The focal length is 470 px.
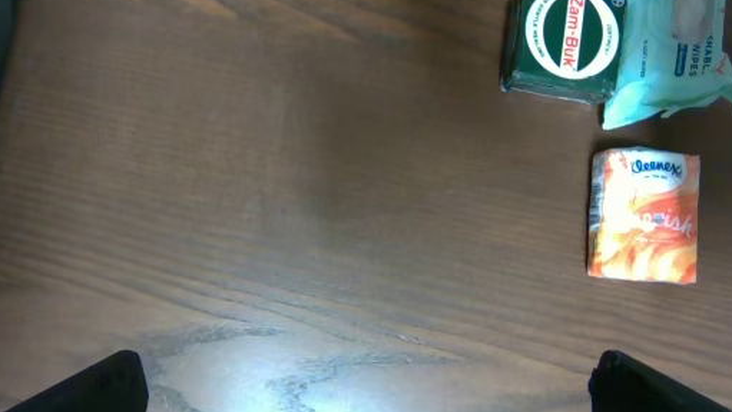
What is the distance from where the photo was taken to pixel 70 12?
0.947 feet

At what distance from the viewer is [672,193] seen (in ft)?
0.840

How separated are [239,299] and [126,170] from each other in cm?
10.4

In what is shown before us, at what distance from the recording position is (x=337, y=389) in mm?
272

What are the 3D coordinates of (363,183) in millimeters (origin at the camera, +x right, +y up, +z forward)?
(-2, 13, 283)

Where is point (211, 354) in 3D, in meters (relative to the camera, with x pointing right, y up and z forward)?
(-0.091, -0.088, 0.272)

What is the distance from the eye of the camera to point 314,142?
28.5 centimetres

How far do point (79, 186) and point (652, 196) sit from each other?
1.093ft

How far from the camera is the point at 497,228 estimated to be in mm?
282

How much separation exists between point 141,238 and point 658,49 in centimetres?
31.8

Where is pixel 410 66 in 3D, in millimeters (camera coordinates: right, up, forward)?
(27, 86, 290)

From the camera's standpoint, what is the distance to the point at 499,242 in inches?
11.09

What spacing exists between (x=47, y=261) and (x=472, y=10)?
30.1 centimetres

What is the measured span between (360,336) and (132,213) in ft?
0.510

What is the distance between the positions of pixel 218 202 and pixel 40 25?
0.158 metres

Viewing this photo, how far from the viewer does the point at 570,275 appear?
11.06 inches

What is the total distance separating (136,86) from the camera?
0.936 ft

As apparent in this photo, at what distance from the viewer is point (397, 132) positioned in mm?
286
